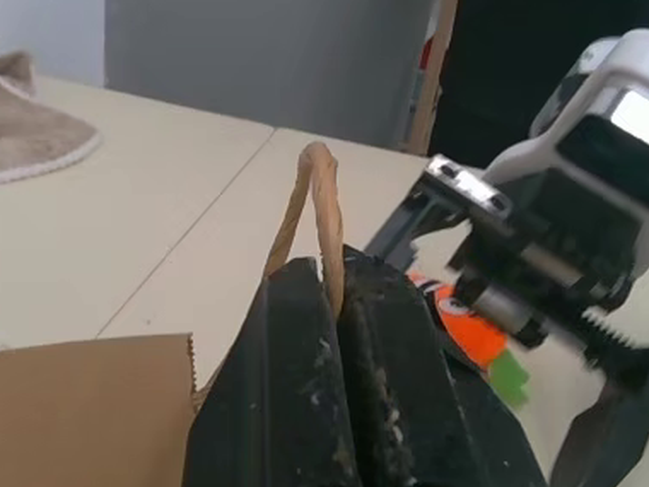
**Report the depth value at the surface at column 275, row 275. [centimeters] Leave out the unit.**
8.0

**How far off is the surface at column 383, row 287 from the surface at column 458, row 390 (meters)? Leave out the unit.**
0.014

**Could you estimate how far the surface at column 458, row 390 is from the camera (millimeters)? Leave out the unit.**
70

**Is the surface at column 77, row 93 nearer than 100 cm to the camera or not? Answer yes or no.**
yes

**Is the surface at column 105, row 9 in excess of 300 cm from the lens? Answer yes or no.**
no

